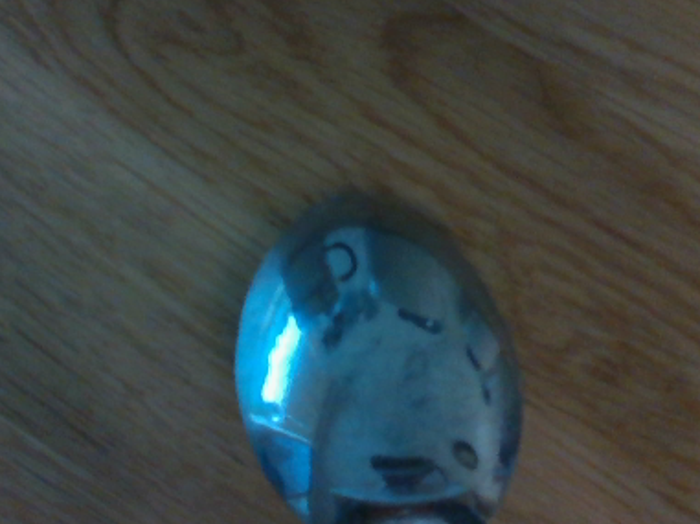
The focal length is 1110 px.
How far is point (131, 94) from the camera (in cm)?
19.2
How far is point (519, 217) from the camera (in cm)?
18.8
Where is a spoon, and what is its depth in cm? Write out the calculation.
Pixel: (381, 392)
Opposite edges: (299, 515), (516, 380)
Size in pixels = sqrt((516 - 299)**2 + (515 - 380)**2) = 256 px
Actual size ~ 3.8 cm
Distance = focal length * actual size / size in pixels = 1110 * 3.8 / 256 = 16.5 cm
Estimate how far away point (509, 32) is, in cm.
19.4
